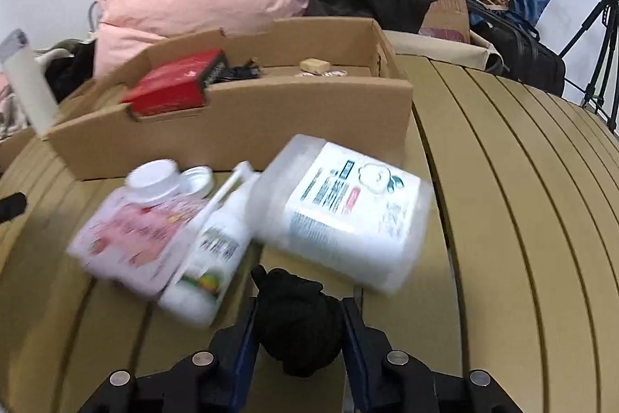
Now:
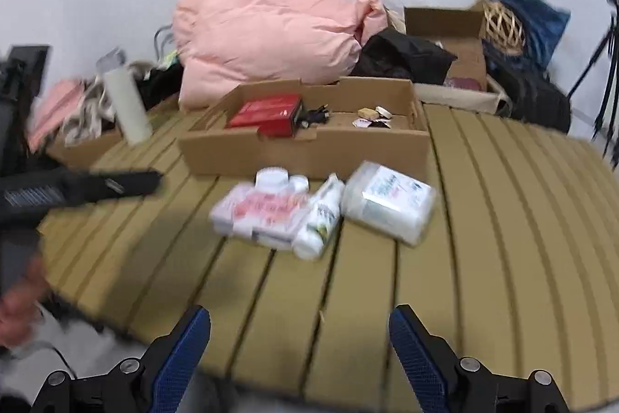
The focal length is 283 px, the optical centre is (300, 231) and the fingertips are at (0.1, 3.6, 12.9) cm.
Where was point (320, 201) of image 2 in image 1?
[214, 219]
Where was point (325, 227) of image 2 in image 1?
[217, 271]
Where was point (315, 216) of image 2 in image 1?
[199, 253]
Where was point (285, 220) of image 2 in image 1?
[156, 257]
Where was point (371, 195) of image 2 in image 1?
[304, 206]
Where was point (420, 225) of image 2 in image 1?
[408, 263]
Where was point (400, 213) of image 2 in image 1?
[366, 241]
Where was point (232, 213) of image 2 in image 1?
[91, 245]
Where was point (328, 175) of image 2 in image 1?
[236, 166]
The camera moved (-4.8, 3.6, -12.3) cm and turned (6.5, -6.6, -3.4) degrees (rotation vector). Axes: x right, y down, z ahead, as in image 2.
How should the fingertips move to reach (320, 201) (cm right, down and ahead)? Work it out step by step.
In image 1: (214, 219)
Lens distortion: small
With the camera's turn undone = (214, 219) rotated by (-6.5, 6.6, 3.4) degrees = (248, 247)
Disparity in x = 248 - 320 = -72 px
Pixels from centre = 248 - 300 = -52 px
Depth = (focal length · move right - pixels from centre · move ahead) / disparity = (283 · (-4.8) - (-52) · (-12.3)) / (-72) = (-1358.4 - 639.6) / (-72) = -1998 / (-72) = 27.8 cm
Right of the camera = (x - centre x) · depth / focal length = (320 - 300) · 27.8 / 283 = 2.0 cm
Down from the camera = (y - centre y) · depth / focal length = (201 - 231) · 27.8 / 283 = -2.9 cm
From the fingertips = (right, down, depth) - fingertips = (2.0, -2.9, 27.8) - (0.1, 3.6, 12.9) = (1.9, -6.5, 14.9) cm
Would the fingertips close on that exact spot? no
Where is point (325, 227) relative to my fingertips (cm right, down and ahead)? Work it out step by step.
In image 1: (217, 271)
Lens distortion: small
With the camera's turn undone = (217, 271) rotated by (-6.5, 6.6, 3.4) degrees = (247, 299)
Disparity in x = 247 - 325 = -78 px
Pixels from centre = 247 - 300 = -53 px
Depth = (focal length · move right - pixels from centre · move ahead) / disparity = (283 · (-4.8) - (-53) · (-12.3)) / (-78) = (-1358.4 - 651.9) / (-78) = -2010.3 / (-78) = 25.8 cm
Right of the camera = (x - centre x) · depth / focal length = (325 - 300) · 25.8 / 283 = 2.3 cm
Down from the camera = (y - centre y) · depth / focal length = (227 - 231) · 25.8 / 283 = -0.4 cm
From the fingertips = (right, down, depth) - fingertips = (2.3, -0.4, 25.8) - (0.1, 3.6, 12.9) = (2.2, -4.0, 12.9) cm
Would the fingertips close on that exact spot? no
